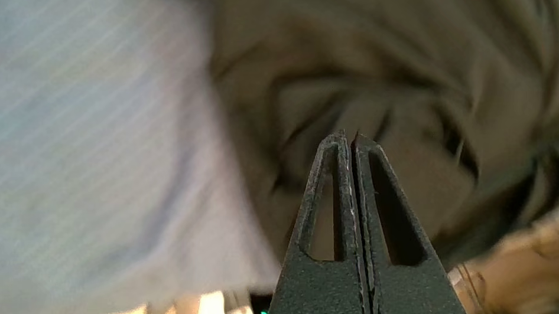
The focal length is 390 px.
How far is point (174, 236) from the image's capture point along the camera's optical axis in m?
0.239

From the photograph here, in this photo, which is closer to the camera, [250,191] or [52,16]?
[52,16]

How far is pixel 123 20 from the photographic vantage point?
19.1 centimetres

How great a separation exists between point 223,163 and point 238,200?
26 mm

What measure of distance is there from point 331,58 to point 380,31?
0.110 feet

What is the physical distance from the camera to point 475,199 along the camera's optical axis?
0.938 ft

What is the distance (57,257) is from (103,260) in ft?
0.077

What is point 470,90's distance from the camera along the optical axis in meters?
0.245

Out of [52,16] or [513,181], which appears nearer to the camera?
[52,16]

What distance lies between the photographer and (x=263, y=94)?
0.220m

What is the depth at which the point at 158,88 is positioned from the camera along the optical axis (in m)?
0.206

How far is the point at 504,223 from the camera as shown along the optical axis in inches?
11.91

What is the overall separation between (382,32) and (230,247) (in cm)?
16.1

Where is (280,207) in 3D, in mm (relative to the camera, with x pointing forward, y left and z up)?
(242, -1, -32)

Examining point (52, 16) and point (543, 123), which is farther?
point (543, 123)

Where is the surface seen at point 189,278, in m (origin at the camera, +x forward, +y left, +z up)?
(0.251, 0.057, -0.078)

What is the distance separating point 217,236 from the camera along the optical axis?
9.64 inches

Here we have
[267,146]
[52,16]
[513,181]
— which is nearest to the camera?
[52,16]

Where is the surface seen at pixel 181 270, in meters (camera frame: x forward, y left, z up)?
(0.247, 0.061, -0.071)

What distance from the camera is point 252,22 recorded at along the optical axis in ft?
0.647

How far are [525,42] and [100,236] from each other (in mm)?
294

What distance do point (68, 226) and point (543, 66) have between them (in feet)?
1.042

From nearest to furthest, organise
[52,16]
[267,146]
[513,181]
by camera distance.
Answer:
[52,16]
[267,146]
[513,181]
